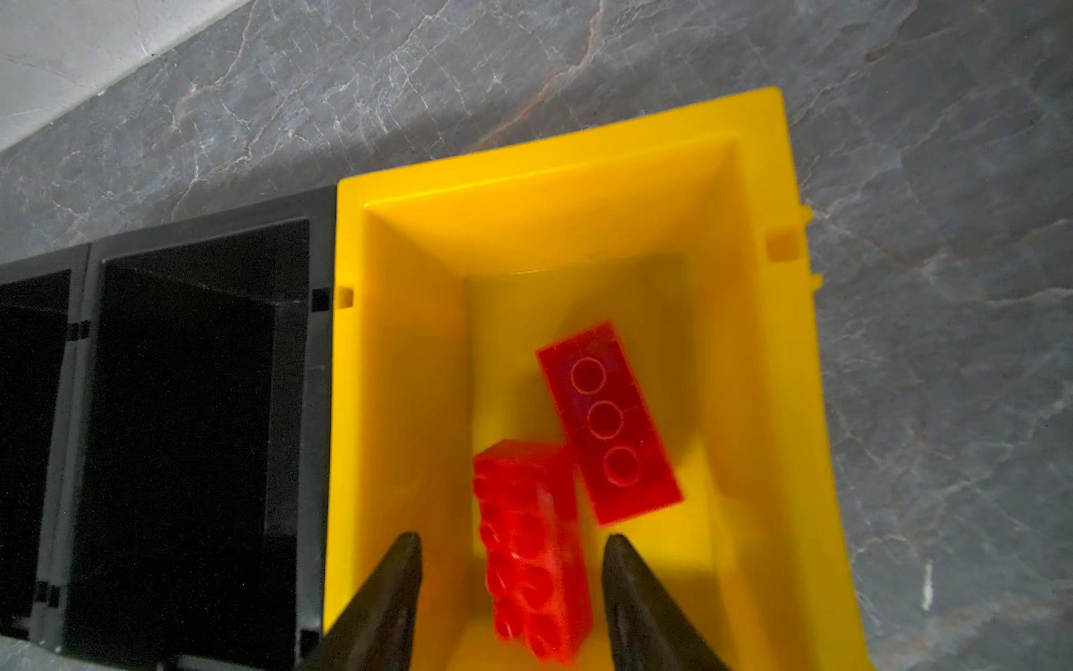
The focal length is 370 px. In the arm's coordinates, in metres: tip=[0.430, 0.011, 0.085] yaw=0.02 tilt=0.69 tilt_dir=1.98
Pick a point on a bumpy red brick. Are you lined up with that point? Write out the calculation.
Bumpy red brick: at (534, 552)
Where the gripper would land, going straight down: (530, 523)
Gap right in the picture ≈ 0.001 m
Gap up in the picture ≈ -0.009 m
Picture right, in the arm's axes = (cos(yaw), sin(yaw)) = (cos(0.02), sin(0.02)) = (1.000, 0.020)
Picture up, in the arm's axes = (-sin(yaw), cos(yaw)) = (-0.020, 1.000)
Move = gap right × picture right + gap up × picture up = 0.001 × (1.000, 0.020) + (-0.009) × (-0.020, 1.000) = (0.001, -0.009) m
New position = tip + move = (0.430, 0.011) + (0.001, -0.009) = (0.431, 0.002) m
Distance to move = √(0.001² + (-0.009)²) = 0.009 m
Lined up (within 0.02 m)? 0.009 < 0.02, so yes
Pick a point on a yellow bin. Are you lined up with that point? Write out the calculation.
Yellow bin: at (523, 174)
Where the gripper would land, going straight down: (530, 523)
Gap right in the picture ≈ 0.007 m
Gap up in the picture ≈ 0.089 m
Picture right, in the arm's axes = (cos(yaw), sin(yaw)) = (cos(0.02), sin(0.02)) = (1.000, 0.020)
Picture up, in the arm's axes = (-sin(yaw), cos(yaw)) = (-0.020, 1.000)
Move = gap right × picture right + gap up × picture up = 0.007 × (1.000, 0.020) + 0.089 × (-0.020, 1.000) = (0.005, 0.089) m
New position = tip + move = (0.430, 0.011) + (0.005, 0.089) = (0.435, 0.100) m
Distance to move = √(0.005² + 0.089²) = 0.089 m
Lined up (within 0.02 m)? 0.089 ≥ 0.02, so no
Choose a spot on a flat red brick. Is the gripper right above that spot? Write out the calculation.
Flat red brick: at (609, 421)
Where the gripper would land, going straight down: (530, 523)
Gap right in the picture ≈ 0.024 m
Gap up in the picture ≈ 0.028 m
Picture right, in the arm's axes = (cos(yaw), sin(yaw)) = (cos(0.02), sin(0.02)) = (1.000, 0.020)
Picture up, in the arm's axes = (-sin(yaw), cos(yaw)) = (-0.020, 1.000)
Move = gap right × picture right + gap up × picture up = 0.024 × (1.000, 0.020) + 0.028 × (-0.020, 1.000) = (0.023, 0.028) m
New position = tip + move = (0.430, 0.011) + (0.023, 0.028) = (0.453, 0.039) m
Distance to move = √(0.023² + 0.028²) = 0.036 m
Lined up (within 0.02 m)? 0.036 ≥ 0.02, so no
